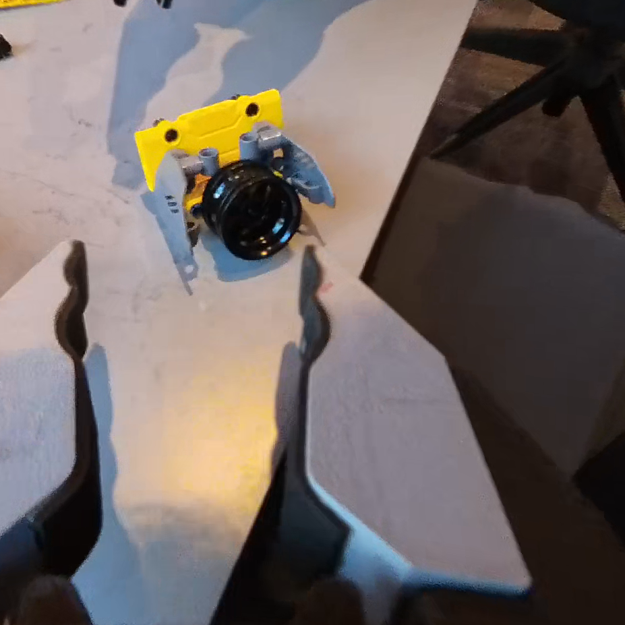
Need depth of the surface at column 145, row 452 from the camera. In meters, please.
0.165
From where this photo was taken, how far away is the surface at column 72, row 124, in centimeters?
22.3
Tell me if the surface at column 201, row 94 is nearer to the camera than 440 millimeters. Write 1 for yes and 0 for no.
1
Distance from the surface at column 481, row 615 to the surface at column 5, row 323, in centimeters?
8.4
